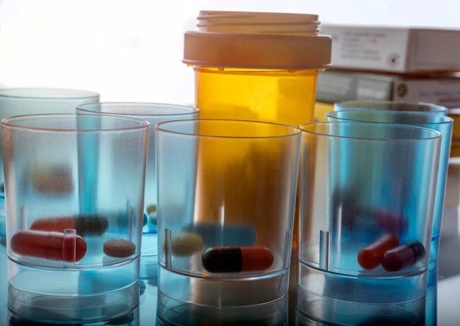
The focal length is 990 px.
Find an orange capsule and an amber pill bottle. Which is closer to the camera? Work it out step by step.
Orange capsule: at (48, 245), depth ≈ 26.2 cm
Amber pill bottle: at (256, 65), depth ≈ 31.1 cm
Compare the depths: 26.2 < 31.1
Answer: orange capsule
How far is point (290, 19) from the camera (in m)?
0.323
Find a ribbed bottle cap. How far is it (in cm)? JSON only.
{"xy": [258, 40], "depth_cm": 30.9}
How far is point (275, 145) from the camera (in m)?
0.261
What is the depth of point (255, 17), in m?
0.324
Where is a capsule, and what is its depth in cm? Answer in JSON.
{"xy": [75, 223], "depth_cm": 26.3}
